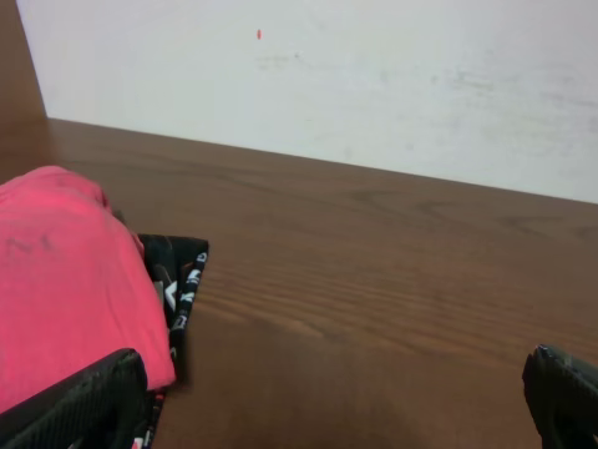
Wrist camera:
Distance from the claw tips to the red garment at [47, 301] is estimated at 20.9 centimetres.
